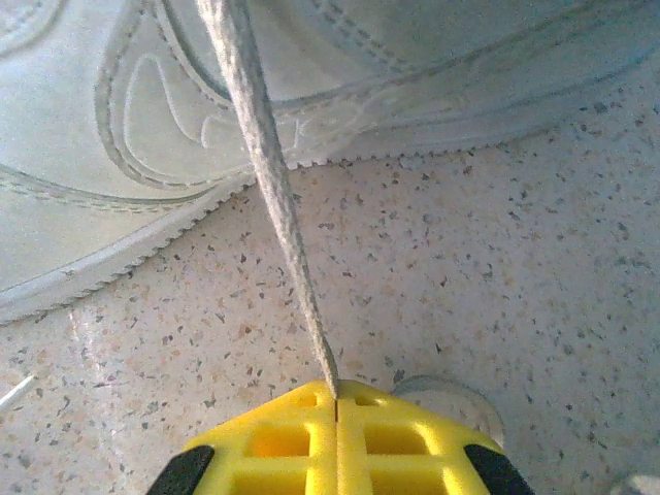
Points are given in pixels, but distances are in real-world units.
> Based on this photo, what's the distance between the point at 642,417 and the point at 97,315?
It comes to 18.3 centimetres.
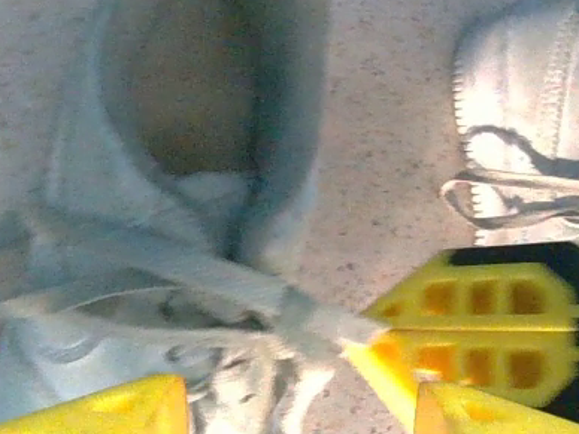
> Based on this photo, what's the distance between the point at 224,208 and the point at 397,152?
It comes to 16.3 centimetres.
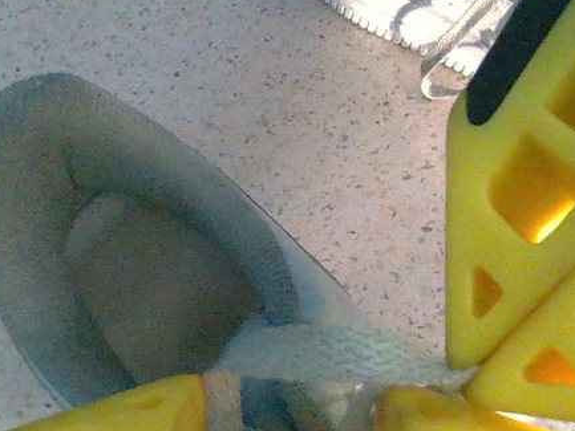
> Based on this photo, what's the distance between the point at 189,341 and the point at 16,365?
It comes to 7.2 centimetres.
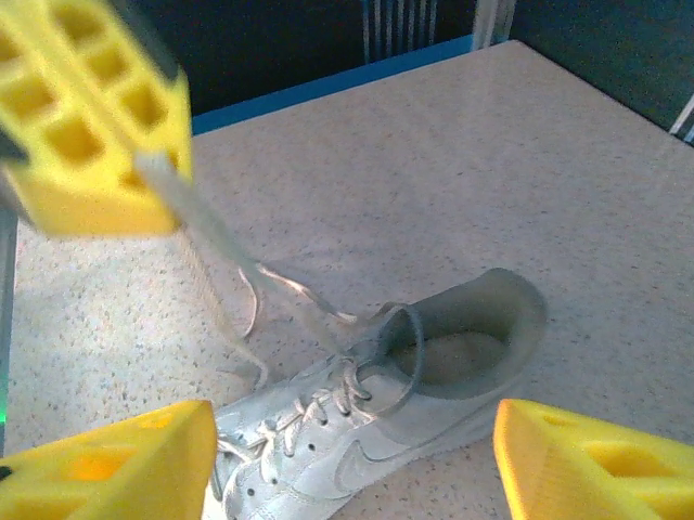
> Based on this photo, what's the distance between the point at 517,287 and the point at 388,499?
It comes to 16.0 centimetres.
